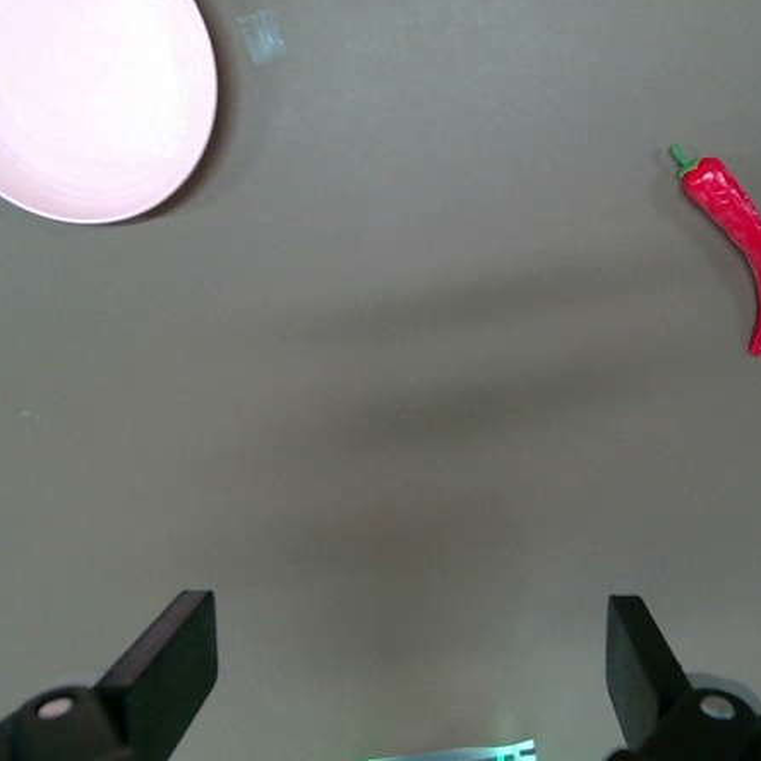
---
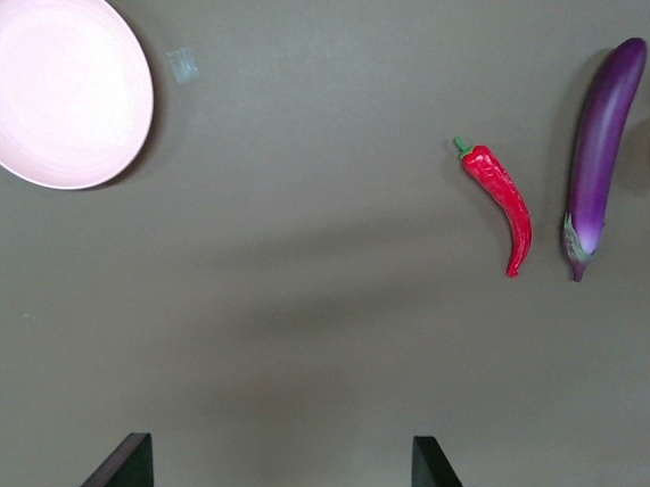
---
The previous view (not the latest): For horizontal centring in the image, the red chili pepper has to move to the left.
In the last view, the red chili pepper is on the right.
